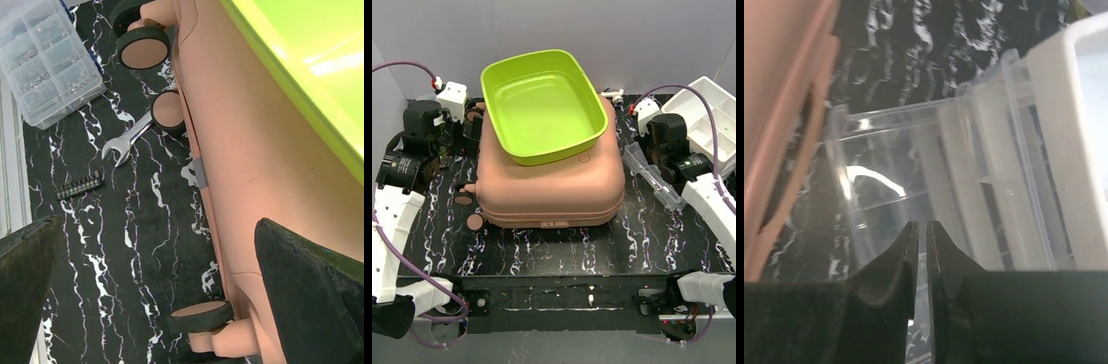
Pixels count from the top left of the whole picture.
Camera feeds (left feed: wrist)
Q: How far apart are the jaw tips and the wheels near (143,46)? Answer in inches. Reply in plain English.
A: The gap between the jaw tips and the wheels near (143,46) is about 8.9 inches.
